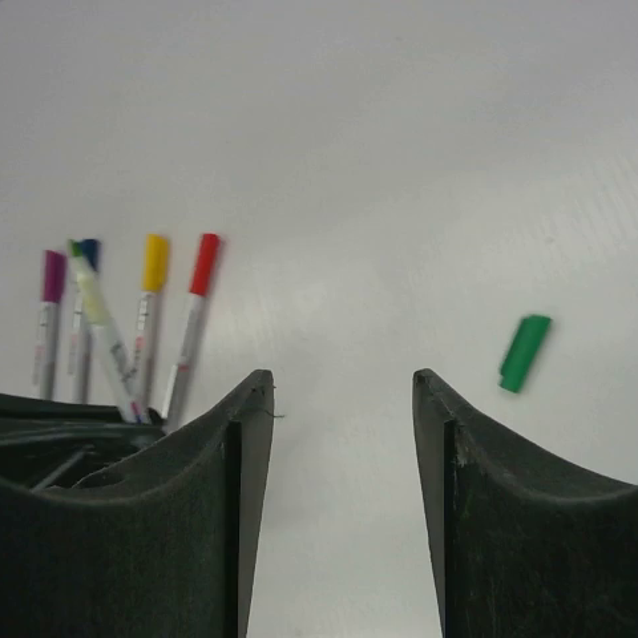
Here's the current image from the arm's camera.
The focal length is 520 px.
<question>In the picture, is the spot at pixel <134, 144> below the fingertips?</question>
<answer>Nope.</answer>
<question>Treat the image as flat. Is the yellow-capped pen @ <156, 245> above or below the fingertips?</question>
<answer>In the image, the yellow-capped pen @ <156, 245> is above the fingertips.</answer>
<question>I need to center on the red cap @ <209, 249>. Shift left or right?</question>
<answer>Left, judging by the image.</answer>
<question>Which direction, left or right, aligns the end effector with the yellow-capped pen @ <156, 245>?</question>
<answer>Going by the photo, left.</answer>
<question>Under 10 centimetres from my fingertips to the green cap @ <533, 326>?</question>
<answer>nope</answer>
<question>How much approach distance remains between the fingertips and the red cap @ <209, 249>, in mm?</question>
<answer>Approx. 175 millimetres.</answer>
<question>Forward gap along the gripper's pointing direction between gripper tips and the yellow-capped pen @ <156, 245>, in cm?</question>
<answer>Around 19 centimetres forward.</answer>
